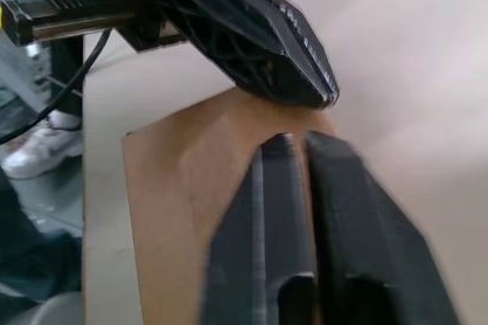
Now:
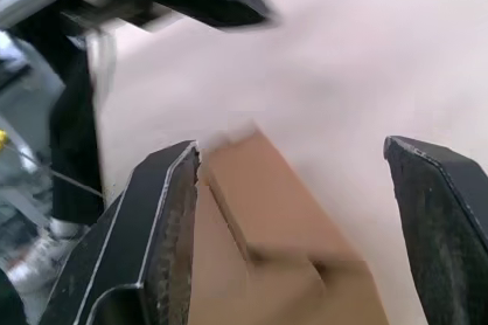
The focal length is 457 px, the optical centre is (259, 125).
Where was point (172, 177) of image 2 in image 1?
on the gripper
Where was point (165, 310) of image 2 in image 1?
on the gripper
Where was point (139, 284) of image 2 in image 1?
on the gripper
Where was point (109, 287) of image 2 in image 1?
on the gripper
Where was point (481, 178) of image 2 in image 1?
on the gripper
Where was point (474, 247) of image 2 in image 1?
on the gripper
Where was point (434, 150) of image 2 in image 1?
on the gripper
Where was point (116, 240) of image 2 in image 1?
on the gripper
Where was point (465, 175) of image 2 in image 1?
on the gripper
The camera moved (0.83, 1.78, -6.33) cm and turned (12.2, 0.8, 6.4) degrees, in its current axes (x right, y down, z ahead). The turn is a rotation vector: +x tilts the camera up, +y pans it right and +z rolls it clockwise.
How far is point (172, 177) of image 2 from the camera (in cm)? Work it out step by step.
Match in image 1: it moves with the camera, so can't triangulate
Estimated depth ≈ 7.7 cm
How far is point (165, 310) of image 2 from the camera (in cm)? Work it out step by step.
Match in image 1: it moves with the camera, so can't triangulate
Estimated depth ≈ 6.6 cm
